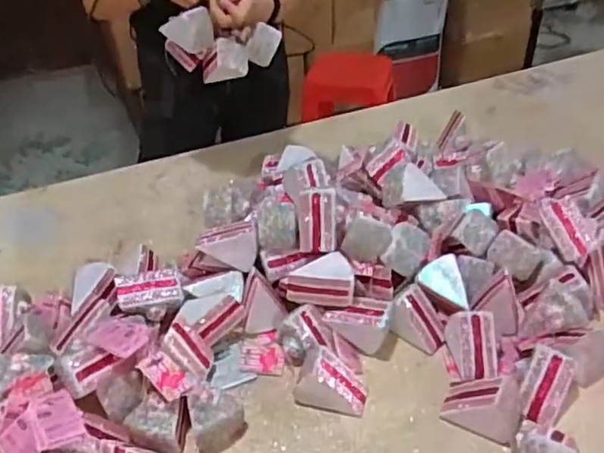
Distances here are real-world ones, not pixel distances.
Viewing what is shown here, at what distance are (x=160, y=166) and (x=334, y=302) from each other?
1.802 ft

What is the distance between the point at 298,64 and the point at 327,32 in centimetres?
32.0

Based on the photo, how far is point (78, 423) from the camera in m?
0.69

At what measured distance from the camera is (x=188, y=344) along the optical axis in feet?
2.49

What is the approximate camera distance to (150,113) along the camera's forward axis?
4.029ft

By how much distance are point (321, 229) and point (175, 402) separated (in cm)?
29.0

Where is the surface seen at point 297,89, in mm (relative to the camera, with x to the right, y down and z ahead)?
(-17, -507, 2224)

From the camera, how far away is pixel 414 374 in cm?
79.2

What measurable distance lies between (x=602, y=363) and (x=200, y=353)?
20.19 inches

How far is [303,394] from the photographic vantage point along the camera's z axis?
0.76 m

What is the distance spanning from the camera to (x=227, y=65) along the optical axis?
101.1 centimetres

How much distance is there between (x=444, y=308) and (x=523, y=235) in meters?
0.19

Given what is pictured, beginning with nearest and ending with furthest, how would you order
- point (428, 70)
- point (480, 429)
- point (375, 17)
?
point (480, 429) < point (375, 17) < point (428, 70)

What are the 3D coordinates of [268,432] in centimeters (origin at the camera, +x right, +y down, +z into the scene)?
(-4.1, 25.3, 73.9)

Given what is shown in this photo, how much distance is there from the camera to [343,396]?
29.37 inches

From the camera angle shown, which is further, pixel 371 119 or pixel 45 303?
pixel 371 119

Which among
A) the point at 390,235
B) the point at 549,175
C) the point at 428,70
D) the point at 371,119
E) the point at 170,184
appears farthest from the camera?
the point at 428,70

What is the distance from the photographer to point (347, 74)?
220.8cm

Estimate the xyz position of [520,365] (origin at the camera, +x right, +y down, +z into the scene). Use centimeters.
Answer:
(27.5, 17.6, 75.7)

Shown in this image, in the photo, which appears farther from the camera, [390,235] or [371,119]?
[371,119]

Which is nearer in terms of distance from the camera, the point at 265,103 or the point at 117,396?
the point at 117,396

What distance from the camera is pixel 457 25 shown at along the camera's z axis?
272.2 centimetres

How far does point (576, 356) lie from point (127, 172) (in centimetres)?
85.4
